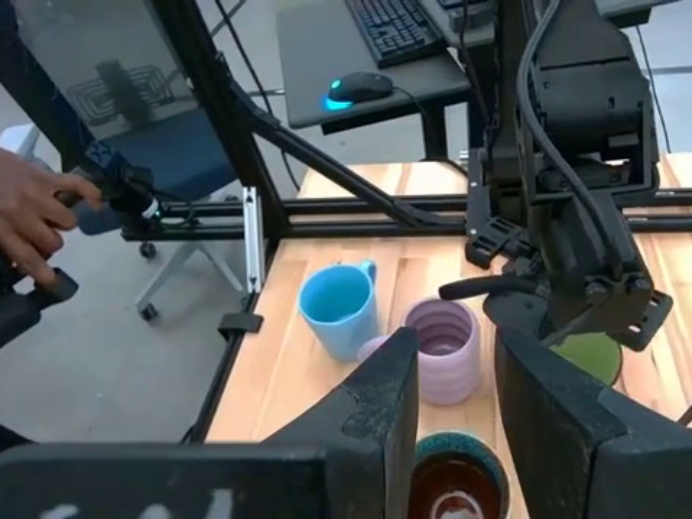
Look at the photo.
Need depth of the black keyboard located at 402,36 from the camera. About 100 centimetres.
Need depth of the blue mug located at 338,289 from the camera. About 58 centimetres.
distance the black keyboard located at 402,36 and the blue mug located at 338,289 Around 67 centimetres, point to point.
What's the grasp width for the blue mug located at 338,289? My estimate is 9 centimetres.
